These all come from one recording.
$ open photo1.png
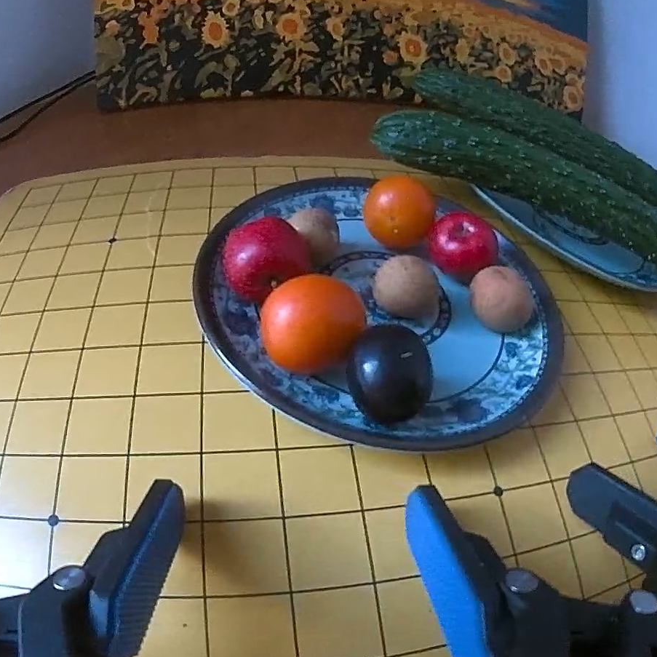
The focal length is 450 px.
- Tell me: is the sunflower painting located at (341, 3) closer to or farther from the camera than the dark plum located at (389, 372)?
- farther
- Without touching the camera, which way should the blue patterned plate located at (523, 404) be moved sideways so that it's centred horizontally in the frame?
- left
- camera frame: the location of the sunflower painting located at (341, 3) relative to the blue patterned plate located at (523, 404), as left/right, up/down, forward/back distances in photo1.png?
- left 1.5 inches; up 12.8 inches; forward 5.6 inches
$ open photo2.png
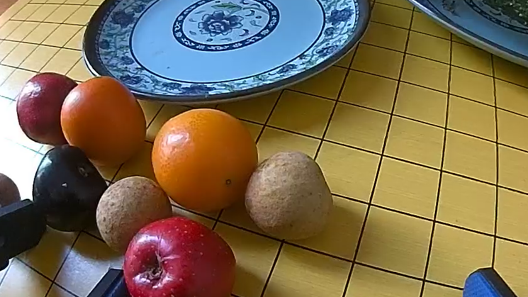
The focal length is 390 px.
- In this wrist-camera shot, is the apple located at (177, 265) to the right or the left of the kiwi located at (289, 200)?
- left
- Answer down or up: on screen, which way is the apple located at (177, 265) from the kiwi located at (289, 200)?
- down
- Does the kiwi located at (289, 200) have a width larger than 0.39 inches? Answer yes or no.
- yes
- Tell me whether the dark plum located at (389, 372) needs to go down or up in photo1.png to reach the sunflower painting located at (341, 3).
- up
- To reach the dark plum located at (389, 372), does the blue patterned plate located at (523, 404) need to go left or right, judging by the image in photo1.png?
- left
